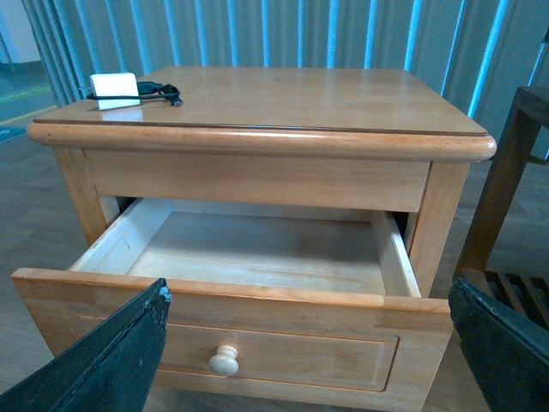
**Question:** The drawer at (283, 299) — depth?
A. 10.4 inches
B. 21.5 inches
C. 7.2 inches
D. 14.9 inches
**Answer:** A.

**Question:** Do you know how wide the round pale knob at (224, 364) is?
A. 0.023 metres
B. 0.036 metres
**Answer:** A.

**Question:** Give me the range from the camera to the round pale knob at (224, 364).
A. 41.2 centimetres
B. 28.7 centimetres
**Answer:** B.

